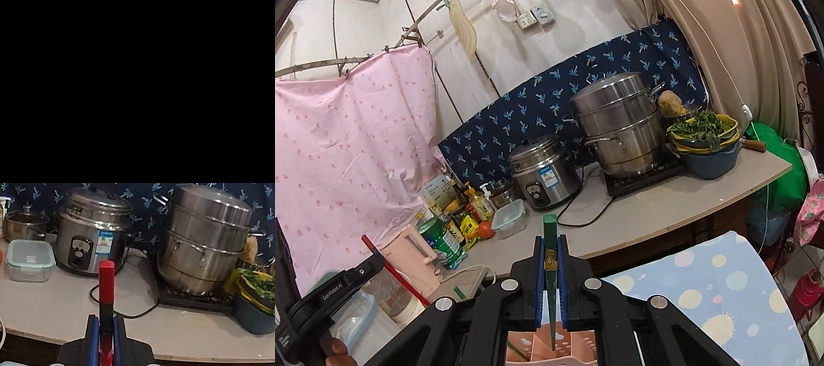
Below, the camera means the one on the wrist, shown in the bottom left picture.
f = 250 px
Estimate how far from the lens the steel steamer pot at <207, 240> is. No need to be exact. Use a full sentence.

From where the picture was taken, the steel steamer pot at <207, 240> is about 67 cm away.

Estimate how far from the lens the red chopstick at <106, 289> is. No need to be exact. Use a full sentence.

From where the picture was taken, the red chopstick at <106, 289> is about 11 cm away.

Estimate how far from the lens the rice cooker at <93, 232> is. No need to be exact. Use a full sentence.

From where the picture was taken, the rice cooker at <93, 232> is about 75 cm away.

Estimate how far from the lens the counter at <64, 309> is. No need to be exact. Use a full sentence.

From where the picture was taken, the counter at <64, 309> is about 64 cm away.

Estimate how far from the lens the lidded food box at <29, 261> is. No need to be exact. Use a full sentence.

From where the picture was taken, the lidded food box at <29, 261> is about 71 cm away.

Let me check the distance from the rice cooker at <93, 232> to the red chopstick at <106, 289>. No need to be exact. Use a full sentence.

Measured point to point, the rice cooker at <93, 232> and the red chopstick at <106, 289> are 65 cm apart.

